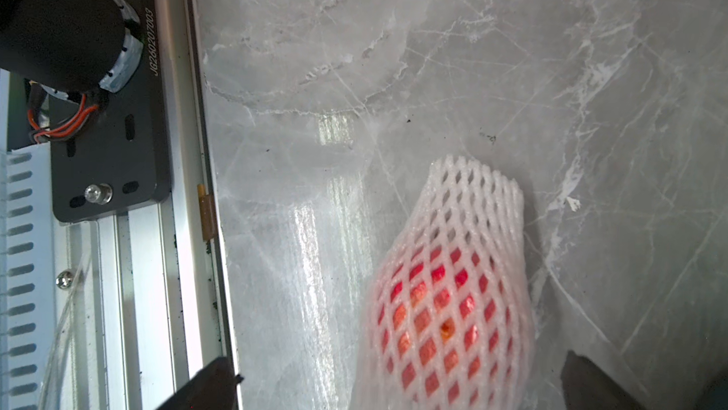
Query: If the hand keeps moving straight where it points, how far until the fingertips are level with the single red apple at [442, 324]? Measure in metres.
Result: Roughly 0.04 m.
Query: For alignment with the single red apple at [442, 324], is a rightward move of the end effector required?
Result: Yes
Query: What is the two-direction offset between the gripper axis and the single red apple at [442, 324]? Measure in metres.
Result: Right 0.02 m, then down 0.02 m.
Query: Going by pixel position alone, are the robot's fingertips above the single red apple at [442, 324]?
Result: No.
